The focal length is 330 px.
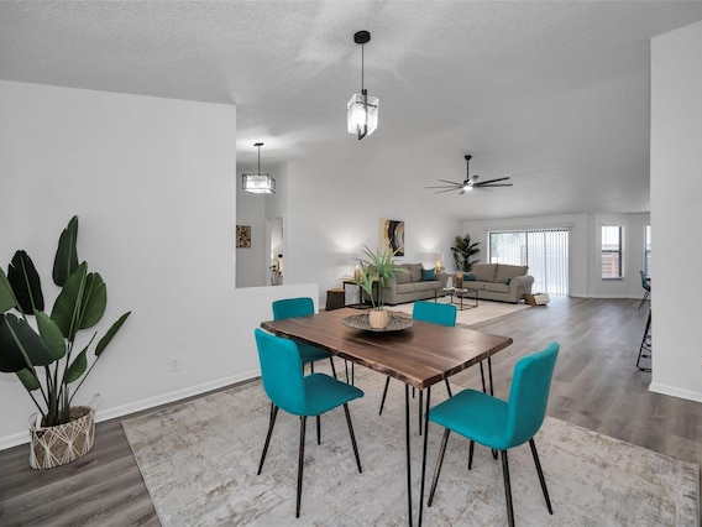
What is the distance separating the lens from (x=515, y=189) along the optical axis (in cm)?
743

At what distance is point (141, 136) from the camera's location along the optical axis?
270cm

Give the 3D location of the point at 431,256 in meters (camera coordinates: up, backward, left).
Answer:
(0.19, -9.45, -2.33)

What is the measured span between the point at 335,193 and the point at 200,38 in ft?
16.0

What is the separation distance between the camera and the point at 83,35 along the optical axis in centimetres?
204

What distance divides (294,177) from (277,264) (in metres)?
2.44

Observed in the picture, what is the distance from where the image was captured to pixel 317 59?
2529 millimetres

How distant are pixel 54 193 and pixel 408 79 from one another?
2.82m

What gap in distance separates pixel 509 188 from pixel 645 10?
5556 mm

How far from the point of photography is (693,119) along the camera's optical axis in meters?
2.46

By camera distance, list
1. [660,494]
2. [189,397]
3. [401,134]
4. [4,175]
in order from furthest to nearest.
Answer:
1. [401,134]
2. [189,397]
3. [4,175]
4. [660,494]

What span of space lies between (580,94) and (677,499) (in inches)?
156

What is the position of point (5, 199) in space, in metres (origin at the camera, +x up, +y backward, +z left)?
(0.41, -2.25, 2.22)

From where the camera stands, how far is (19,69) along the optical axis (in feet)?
7.29

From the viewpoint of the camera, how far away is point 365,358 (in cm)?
156

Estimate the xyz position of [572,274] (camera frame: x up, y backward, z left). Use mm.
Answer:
(-285, -8741, -5978)

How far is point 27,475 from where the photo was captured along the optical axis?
1.95 meters

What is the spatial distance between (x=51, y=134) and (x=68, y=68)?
18.0 inches

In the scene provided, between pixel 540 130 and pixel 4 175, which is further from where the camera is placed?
pixel 540 130

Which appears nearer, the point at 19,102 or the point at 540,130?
the point at 19,102

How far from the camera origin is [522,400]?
4.20ft

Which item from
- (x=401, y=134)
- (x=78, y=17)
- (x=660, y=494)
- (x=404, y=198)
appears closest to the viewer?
(x=660, y=494)

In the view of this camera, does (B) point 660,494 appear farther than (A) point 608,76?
No
